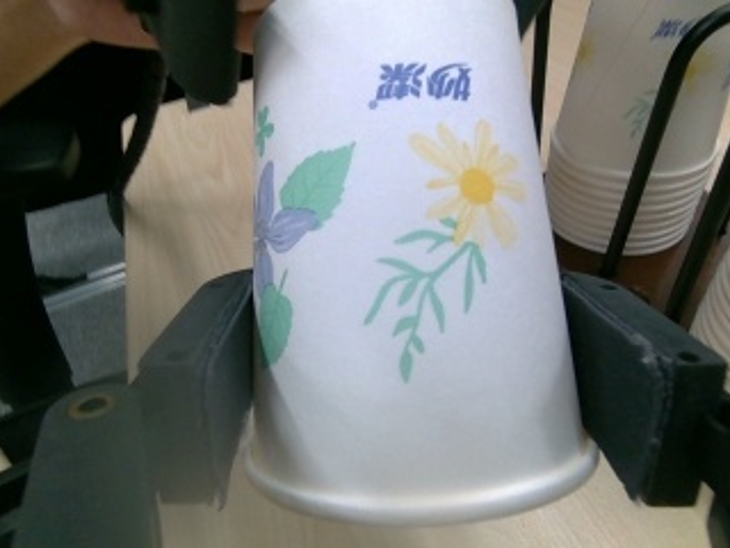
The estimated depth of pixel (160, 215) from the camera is 13 in.
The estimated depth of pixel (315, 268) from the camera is 3 in.
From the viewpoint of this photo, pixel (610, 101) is 8 in away.
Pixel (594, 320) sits 3 in from the camera.
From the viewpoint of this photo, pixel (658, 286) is 9 in away.
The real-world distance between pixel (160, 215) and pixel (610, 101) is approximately 11 in.
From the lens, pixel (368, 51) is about 3 in away.
